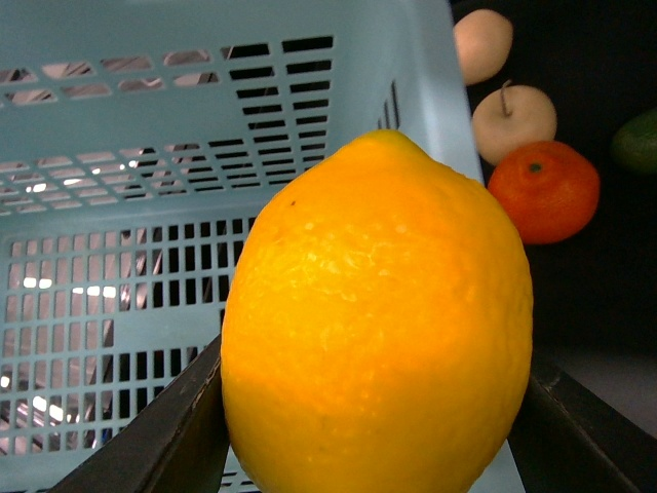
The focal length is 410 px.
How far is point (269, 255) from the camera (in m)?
0.074
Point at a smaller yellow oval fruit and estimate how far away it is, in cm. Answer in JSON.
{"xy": [485, 33], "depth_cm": 47.6}
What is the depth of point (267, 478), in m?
0.072
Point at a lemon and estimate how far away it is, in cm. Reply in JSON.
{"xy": [377, 333], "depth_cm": 6.4}
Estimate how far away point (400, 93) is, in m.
0.172
